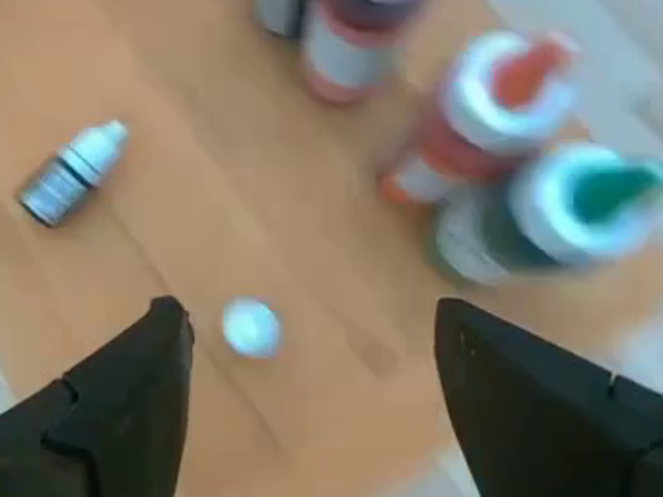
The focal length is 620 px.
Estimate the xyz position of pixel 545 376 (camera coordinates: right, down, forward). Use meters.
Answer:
(0.026, 0.015, 0.080)

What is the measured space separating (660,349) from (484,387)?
20.3 centimetres

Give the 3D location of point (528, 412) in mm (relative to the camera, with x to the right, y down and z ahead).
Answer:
(24, 20, 81)

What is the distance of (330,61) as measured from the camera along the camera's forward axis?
0.219 metres

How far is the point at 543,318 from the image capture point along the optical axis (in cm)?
25.9

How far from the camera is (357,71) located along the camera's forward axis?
22.0 centimetres

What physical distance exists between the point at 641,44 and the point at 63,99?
0.247m

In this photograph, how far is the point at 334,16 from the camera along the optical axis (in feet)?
0.624

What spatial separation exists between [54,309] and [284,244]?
0.095 m

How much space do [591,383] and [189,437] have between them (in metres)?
0.188

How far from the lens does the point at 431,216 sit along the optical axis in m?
0.257

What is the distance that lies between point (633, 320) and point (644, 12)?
13.3 centimetres

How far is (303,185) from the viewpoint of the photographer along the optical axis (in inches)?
9.96

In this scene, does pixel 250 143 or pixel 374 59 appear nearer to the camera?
pixel 374 59

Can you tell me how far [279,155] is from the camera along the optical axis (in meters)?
0.253

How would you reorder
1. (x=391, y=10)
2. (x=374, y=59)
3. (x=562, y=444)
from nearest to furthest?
(x=562, y=444) < (x=391, y=10) < (x=374, y=59)

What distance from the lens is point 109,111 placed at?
0.808 ft

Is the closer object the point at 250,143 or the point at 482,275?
the point at 482,275

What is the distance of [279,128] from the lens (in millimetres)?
254

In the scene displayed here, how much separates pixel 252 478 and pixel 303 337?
56mm

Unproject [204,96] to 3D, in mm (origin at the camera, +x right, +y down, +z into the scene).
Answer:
(-53, -64, 252)

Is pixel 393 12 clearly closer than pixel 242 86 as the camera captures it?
Yes

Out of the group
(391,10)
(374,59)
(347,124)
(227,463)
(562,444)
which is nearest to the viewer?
(562,444)
